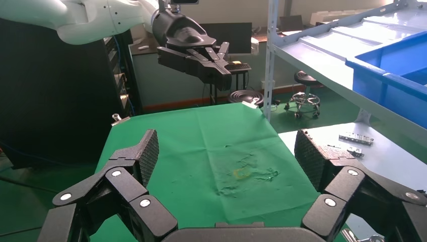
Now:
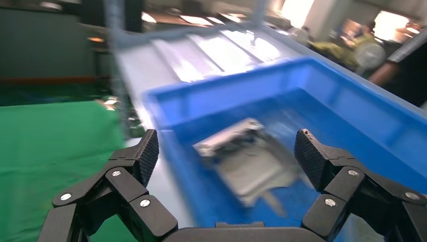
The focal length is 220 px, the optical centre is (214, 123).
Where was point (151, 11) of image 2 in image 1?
[254, 34]
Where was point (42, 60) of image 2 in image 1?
[172, 89]
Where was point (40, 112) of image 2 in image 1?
[205, 112]
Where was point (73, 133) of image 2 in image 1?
[234, 125]
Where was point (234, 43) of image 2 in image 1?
[384, 24]
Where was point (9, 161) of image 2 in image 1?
[199, 143]
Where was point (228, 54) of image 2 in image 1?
[385, 33]
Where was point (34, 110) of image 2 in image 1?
[201, 111]
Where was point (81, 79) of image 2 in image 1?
[198, 102]
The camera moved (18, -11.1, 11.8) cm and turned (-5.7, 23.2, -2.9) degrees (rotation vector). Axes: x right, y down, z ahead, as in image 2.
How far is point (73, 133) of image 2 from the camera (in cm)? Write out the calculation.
Match in image 1: (234, 125)
Lens distortion: small
Corrected for the turn = (234, 125) rotated by (5.7, -23.2, 2.9) degrees = (143, 101)
Parallax in x = 143 - 73 = 70 px
Pixels from centre = 143 - 214 = -71 px
Depth = (focal length * move right - pixels from centre * move ahead) / parallax = (220 * 18 - (-71) * 11.8) / 70 = (3960 - (-837.8)) / 70 = 4797.8 / 70 = 68.5 cm
